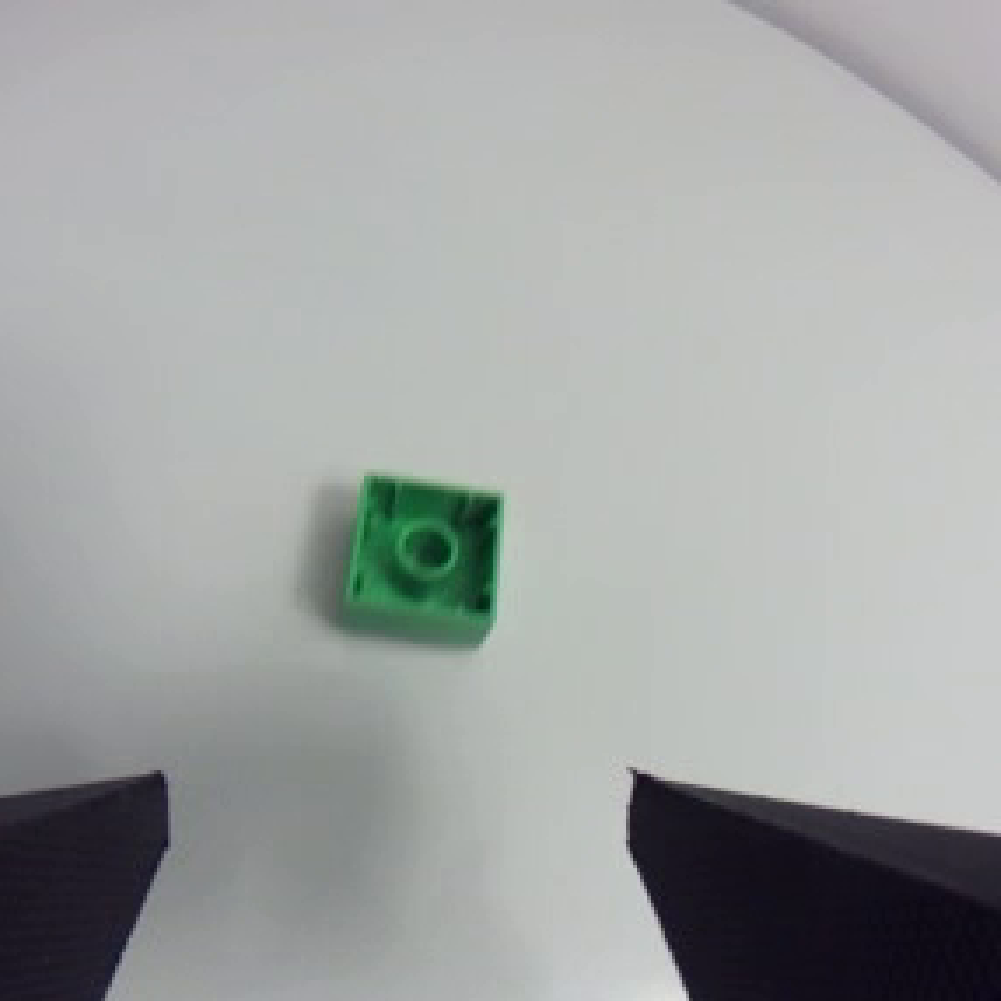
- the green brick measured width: 1.3 inches
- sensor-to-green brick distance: 6.8 inches
